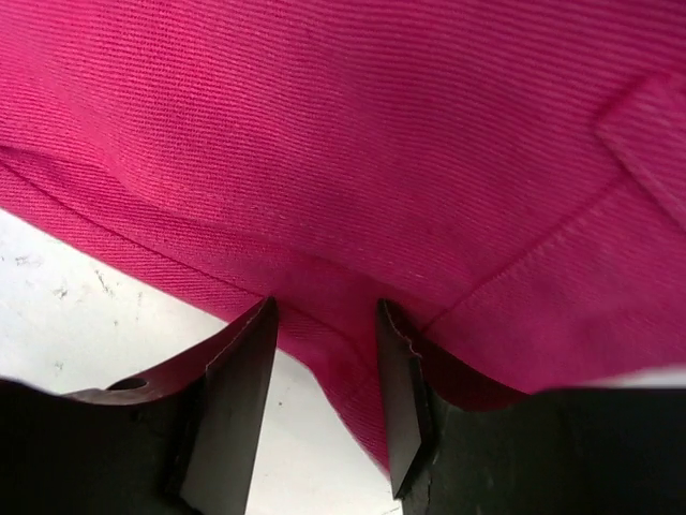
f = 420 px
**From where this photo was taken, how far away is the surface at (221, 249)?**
That's 0.139 m.

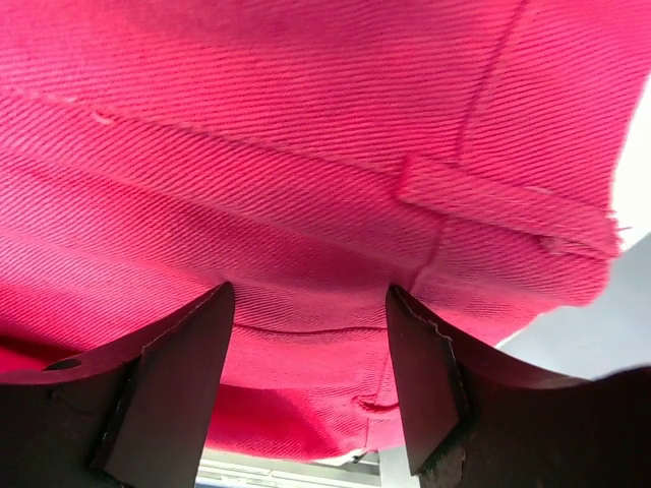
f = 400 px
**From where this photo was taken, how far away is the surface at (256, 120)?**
That's 0.100 m.

